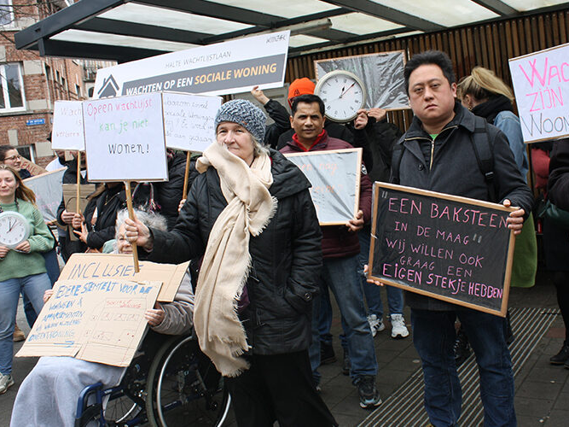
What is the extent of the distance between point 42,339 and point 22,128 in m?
21.3

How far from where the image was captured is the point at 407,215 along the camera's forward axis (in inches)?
121

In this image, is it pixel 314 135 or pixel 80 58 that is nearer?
pixel 314 135

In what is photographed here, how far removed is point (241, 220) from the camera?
2916mm

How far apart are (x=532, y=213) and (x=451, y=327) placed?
6.93ft

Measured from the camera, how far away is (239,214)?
2.93 metres

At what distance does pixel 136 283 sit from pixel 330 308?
1805 mm

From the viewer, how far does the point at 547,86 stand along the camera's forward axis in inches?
105

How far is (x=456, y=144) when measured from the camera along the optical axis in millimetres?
2934

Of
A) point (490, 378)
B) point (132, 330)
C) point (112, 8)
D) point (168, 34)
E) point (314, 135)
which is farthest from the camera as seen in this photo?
point (168, 34)

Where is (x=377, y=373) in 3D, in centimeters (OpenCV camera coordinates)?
(72, 123, 443)

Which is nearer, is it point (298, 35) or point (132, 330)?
point (132, 330)

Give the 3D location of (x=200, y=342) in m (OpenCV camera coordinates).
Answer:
(-0.43, 0.66, 3.02)

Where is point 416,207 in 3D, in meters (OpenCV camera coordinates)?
(0.70, -0.03, 3.02)

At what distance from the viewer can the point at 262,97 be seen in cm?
509

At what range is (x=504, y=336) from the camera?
3.11m

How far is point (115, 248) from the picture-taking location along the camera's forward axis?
4150mm

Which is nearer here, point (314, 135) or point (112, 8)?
point (314, 135)

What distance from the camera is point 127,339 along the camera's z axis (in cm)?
355

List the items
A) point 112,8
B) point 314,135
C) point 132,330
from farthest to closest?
point 112,8, point 314,135, point 132,330

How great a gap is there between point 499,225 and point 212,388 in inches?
91.9

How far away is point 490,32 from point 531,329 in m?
3.53

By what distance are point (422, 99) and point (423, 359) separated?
4.49ft
